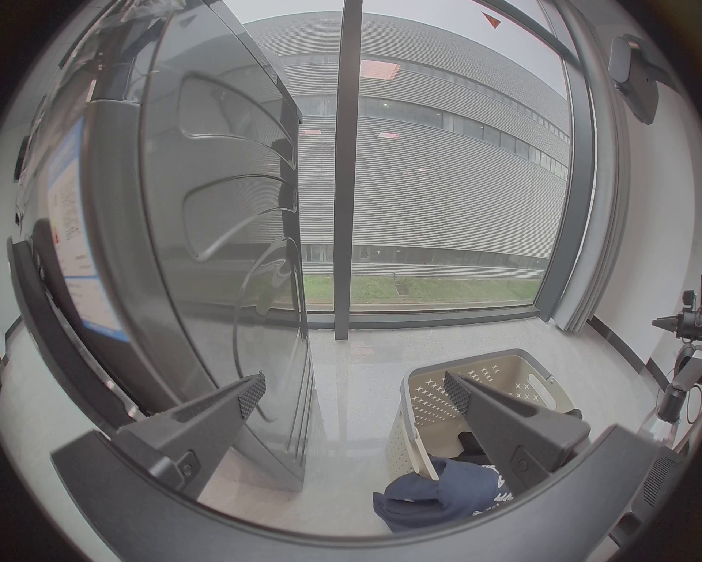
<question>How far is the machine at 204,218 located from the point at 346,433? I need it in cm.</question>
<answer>Around 67.0 cm.</answer>
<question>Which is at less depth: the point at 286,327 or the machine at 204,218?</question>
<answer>The machine at 204,218.</answer>
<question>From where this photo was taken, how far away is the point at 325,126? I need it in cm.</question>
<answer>Around 59.7 cm.</answer>
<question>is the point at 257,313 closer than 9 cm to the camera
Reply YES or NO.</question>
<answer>NO.</answer>
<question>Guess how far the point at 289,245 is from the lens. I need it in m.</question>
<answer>Around 0.334 m.</answer>
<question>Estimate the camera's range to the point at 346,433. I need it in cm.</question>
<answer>Around 50.9 cm.</answer>
